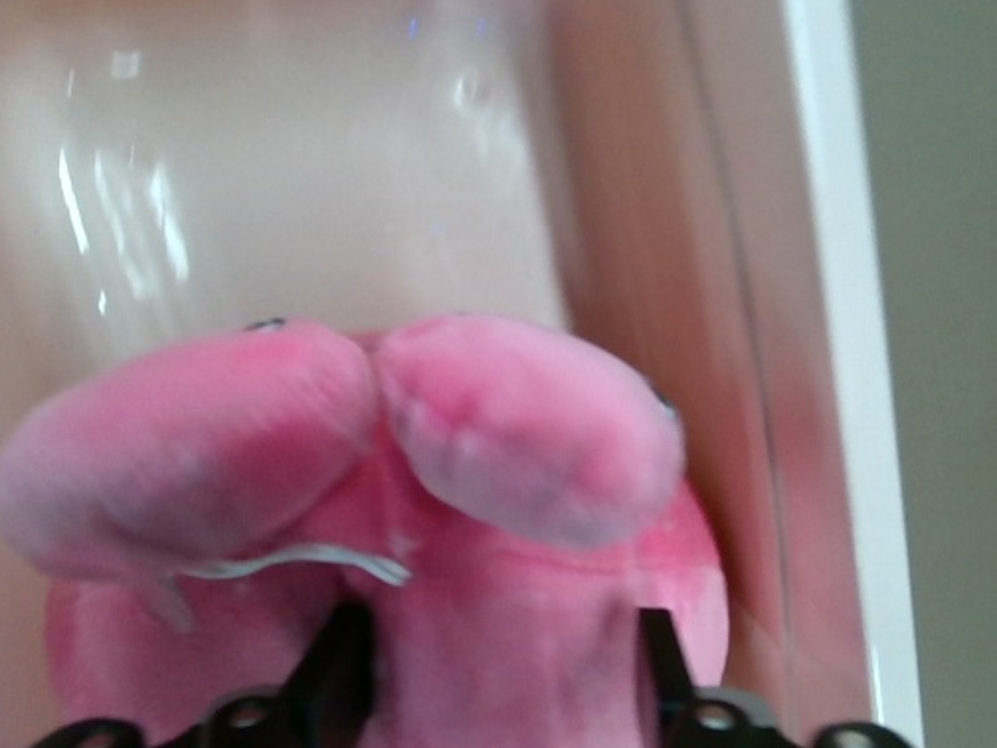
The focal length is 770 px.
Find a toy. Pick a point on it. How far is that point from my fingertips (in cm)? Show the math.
Where the fingertips would meet: pixel (508, 650), depth: about 16.4 cm
Toy: pixel (467, 475), depth: about 13.8 cm
Ahead = object depth - fingertip depth = 13.8 - 16.4 = -2.6 cm
Right of the fingertips: about -0.6 cm
Down from the fingertips: about -4.1 cm
Distance = sqrt(ahead^2 + right^2 + down^2) = sqrt((-2.6)^2 + (-0.6)^2 + (-4.1)^2) = 4.9 cm
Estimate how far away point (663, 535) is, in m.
0.168
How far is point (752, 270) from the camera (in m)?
0.191
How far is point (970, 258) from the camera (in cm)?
29.4
